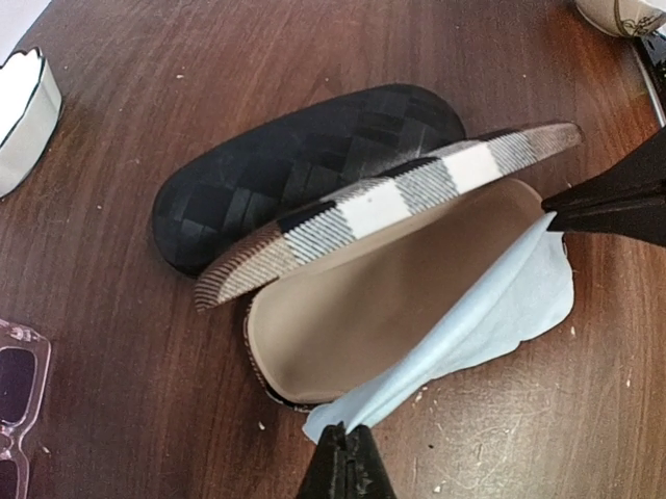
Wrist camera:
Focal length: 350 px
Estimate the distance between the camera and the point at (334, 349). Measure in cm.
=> 15.6 cm
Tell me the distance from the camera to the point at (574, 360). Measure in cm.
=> 15.5 cm
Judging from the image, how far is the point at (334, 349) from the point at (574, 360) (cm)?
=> 12.9 cm
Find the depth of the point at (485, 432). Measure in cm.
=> 14.7 cm
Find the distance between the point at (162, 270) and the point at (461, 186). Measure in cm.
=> 15.3 cm
